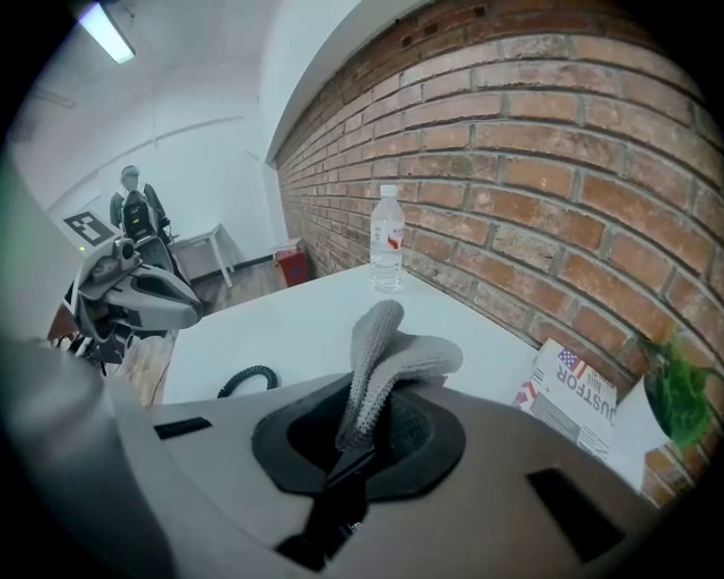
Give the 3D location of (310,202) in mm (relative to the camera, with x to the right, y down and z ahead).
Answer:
(-351, -566, 1039)

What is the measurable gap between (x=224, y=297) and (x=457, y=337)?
2311 mm

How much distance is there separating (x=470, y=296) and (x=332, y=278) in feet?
1.12

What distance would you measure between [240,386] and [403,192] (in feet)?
1.71

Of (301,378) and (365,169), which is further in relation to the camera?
(365,169)

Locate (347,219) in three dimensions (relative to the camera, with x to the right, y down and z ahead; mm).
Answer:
(-65, -287, 687)

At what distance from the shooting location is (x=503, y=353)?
23.2cm

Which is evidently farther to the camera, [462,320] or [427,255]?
[427,255]

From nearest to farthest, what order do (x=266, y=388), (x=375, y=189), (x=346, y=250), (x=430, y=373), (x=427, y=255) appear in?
(x=430, y=373)
(x=266, y=388)
(x=427, y=255)
(x=375, y=189)
(x=346, y=250)

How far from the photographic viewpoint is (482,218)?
0.861ft

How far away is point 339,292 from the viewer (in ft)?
1.32

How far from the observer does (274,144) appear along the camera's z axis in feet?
3.72

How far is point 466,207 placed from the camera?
281 mm

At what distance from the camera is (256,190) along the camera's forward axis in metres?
1.91

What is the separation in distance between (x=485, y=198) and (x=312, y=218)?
1063mm

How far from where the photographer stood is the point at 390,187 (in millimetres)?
288

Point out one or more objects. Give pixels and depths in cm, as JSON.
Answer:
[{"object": "grey cloth", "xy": [389, 346], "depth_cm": 10.5}]

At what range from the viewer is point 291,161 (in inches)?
46.07
